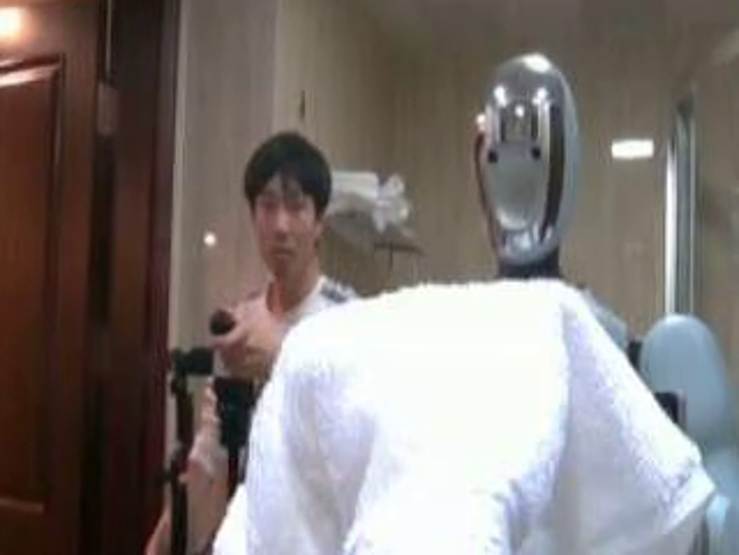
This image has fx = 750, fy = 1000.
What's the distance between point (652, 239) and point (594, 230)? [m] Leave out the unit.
0.20
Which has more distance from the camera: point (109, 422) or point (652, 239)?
point (652, 239)
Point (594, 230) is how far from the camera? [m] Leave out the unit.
2.62
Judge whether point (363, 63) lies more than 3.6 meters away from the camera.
no
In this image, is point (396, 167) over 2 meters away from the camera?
yes
